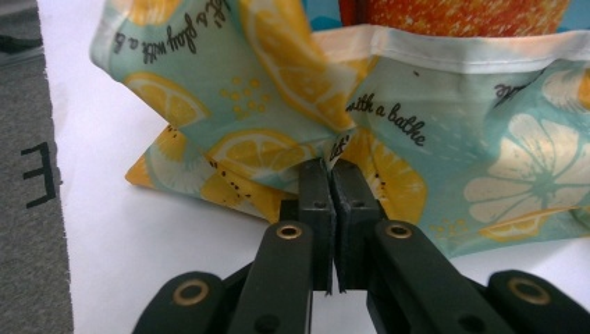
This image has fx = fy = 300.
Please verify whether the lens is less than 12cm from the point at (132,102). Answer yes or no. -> No
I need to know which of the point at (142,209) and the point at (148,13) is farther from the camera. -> The point at (142,209)
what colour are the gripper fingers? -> The gripper fingers are black.
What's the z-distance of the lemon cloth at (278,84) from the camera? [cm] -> 10cm
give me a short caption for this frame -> Gripper pinching lemon-print material
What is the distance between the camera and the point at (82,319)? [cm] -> 12cm
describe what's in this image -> A black two-finger gripper is pinching a teal, lemon-patterned piece of fabric or soft packaging above a white sheet on a grey surface.
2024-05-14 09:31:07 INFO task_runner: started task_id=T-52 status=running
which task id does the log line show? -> T-52
